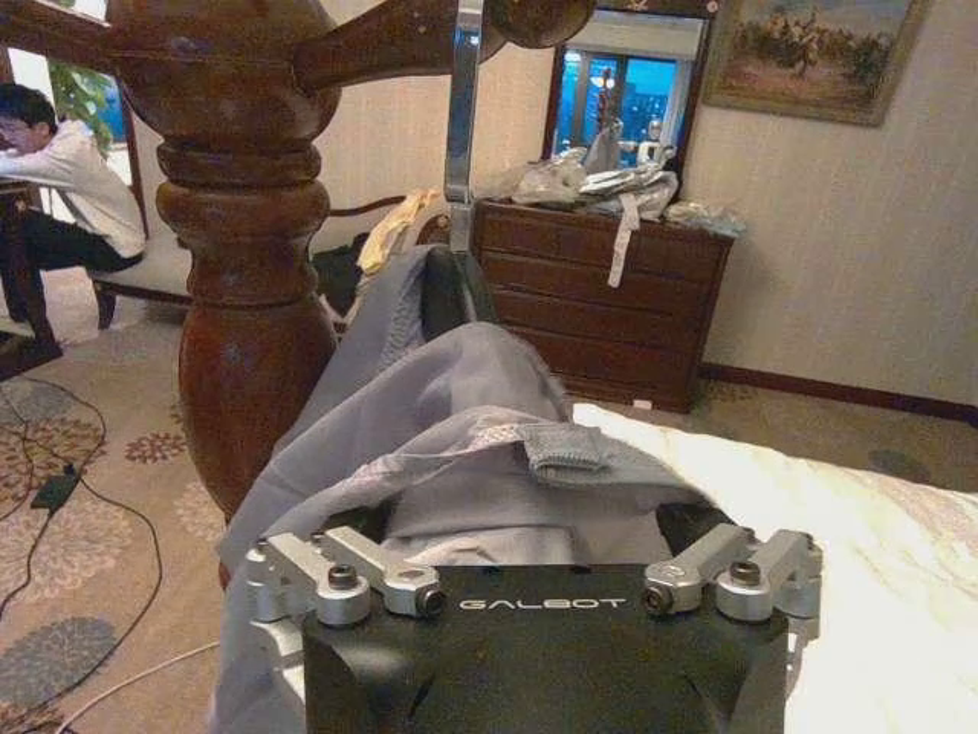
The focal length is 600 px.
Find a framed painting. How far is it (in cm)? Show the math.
Pixel: (822, 60)
Opposite edges: (716, 39), (903, 63)
Apparent size = √((903 - 716)² + (63 - 39)²) = 189 px
Real size ≈ 83.4 cm
Depth = focal length · real size / apparent size = 600 · 83.4 / 189 = 264.8 cm
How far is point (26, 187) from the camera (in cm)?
253.8
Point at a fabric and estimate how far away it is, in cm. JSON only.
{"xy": [69, 164], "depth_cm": 257.2}
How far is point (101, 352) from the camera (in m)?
2.97
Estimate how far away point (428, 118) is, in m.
3.20
